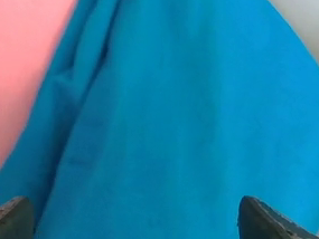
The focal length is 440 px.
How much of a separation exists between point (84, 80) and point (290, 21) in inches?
7.91

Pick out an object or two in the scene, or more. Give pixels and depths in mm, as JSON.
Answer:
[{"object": "blue t-shirt", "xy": [179, 153], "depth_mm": 213}]

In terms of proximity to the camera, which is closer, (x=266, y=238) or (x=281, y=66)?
(x=266, y=238)

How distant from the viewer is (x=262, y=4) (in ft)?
0.861

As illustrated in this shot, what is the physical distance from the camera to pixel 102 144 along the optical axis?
186 mm

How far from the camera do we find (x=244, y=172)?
238mm

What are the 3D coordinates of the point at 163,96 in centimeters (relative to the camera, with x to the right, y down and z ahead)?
(0.1, -1.1, 21.1)

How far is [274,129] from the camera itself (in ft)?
0.848

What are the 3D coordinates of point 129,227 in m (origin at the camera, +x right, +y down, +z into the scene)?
(-0.013, 0.047, 0.190)

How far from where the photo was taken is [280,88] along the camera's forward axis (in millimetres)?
265

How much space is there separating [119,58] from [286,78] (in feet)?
0.390

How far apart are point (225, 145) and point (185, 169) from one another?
1.14 inches

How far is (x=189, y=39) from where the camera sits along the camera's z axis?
222 mm

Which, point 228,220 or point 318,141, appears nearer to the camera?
point 228,220

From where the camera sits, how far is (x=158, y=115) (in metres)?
0.208

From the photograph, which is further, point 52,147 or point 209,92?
point 209,92

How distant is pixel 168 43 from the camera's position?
0.705ft

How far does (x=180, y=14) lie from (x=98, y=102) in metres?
0.064
